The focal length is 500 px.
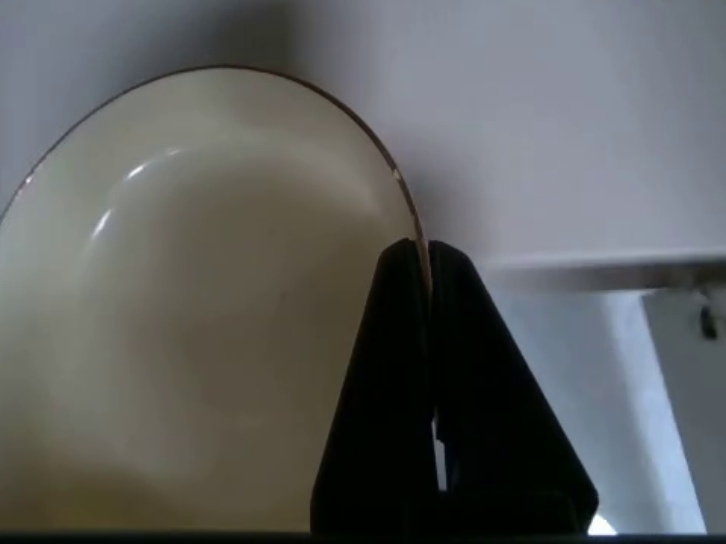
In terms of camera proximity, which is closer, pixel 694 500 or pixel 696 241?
pixel 696 241

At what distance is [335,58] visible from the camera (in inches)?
8.55

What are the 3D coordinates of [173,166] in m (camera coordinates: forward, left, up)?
(0.166, 0.062, 0.035)

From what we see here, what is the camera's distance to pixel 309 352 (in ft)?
0.50

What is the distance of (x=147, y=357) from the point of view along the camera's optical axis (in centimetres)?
16.3

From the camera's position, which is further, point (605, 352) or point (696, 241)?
point (605, 352)

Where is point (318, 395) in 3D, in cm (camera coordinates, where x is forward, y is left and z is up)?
(14.9, 1.3, -3.6)

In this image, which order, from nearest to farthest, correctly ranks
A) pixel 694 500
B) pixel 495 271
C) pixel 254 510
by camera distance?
1. pixel 254 510
2. pixel 495 271
3. pixel 694 500

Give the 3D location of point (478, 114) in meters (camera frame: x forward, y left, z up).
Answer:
(0.204, -0.048, 0.066)

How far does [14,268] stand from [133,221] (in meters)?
0.04

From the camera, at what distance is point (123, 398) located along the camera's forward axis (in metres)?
0.16

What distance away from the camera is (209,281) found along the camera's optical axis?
16.2 cm

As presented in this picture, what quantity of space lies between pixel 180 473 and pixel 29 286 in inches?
2.96

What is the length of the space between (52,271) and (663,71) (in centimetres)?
23.4

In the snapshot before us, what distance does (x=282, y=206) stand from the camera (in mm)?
157

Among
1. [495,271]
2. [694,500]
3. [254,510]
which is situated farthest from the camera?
[694,500]

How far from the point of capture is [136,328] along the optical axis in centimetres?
16.5

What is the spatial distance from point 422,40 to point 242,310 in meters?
0.14

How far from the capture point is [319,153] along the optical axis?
152mm

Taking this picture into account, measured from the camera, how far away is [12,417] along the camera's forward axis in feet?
0.50

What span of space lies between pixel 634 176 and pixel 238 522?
0.611 ft

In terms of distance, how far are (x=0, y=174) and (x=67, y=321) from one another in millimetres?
122

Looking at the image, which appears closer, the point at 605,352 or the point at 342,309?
the point at 342,309
